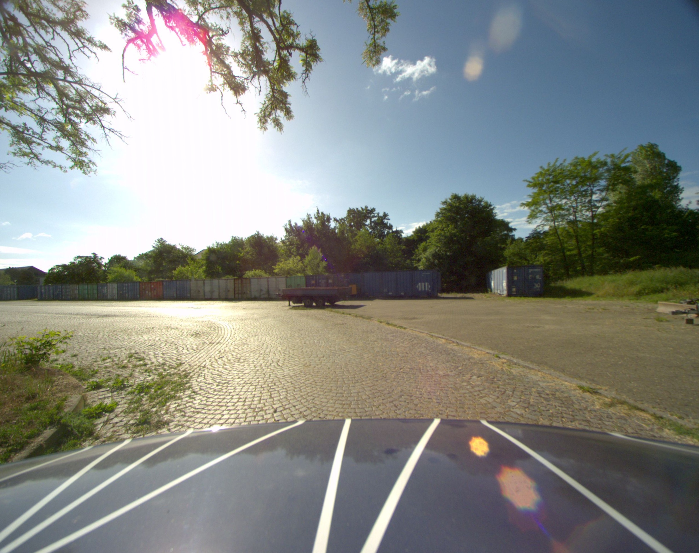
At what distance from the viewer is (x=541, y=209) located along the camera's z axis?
35385 mm

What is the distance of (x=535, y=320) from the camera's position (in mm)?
11104

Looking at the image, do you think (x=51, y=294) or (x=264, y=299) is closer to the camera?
(x=264, y=299)

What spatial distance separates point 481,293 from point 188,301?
3376cm

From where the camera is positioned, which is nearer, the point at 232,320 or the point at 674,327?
the point at 674,327

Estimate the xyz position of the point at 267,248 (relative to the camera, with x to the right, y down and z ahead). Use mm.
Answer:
(-15875, -5355, 51025)

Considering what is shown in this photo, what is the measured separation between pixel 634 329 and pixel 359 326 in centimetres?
885

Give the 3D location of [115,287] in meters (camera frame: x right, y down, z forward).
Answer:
(-35.33, 1.67, 39.60)

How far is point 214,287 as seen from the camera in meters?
32.6

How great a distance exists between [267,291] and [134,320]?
50.6 feet

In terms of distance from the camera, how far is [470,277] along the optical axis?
125ft

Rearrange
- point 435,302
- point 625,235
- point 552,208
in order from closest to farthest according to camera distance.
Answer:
1. point 435,302
2. point 625,235
3. point 552,208

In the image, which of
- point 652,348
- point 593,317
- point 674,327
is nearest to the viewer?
point 652,348

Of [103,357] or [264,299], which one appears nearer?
[103,357]

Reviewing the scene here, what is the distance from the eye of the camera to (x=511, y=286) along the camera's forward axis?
21.5 metres

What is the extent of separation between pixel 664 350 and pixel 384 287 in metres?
20.0

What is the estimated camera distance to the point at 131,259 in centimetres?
7045

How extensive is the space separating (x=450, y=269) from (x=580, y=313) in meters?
23.6

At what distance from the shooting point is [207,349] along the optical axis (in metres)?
7.26

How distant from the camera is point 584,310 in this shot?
43.0ft

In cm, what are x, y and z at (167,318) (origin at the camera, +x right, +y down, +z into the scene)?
(-1061, 245, 1524)

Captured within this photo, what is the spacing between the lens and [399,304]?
787 inches

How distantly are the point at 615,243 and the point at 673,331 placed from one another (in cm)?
2834
